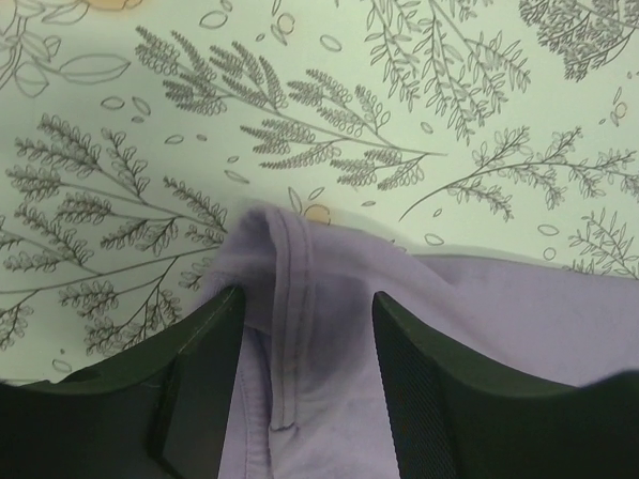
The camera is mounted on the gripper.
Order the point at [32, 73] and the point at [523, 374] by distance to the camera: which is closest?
The point at [523, 374].
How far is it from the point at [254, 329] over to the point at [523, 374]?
0.099 m.
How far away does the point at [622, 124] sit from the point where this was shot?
0.183 m.
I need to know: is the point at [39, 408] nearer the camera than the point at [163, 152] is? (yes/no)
Yes.
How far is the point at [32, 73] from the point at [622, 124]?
0.225 m.
